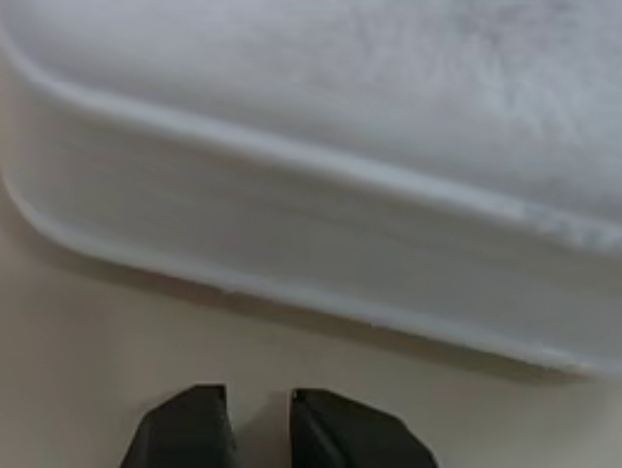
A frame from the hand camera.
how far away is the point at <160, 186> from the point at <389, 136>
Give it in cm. Close to 2.3cm.
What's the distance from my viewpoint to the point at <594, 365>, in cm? It's 10.5cm away.
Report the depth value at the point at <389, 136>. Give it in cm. 8.6cm from the camera.
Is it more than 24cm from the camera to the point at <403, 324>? Nope.
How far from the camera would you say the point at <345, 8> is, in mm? Somewhere near 91mm.
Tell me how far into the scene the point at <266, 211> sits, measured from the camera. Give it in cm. About 9.3cm from the camera.
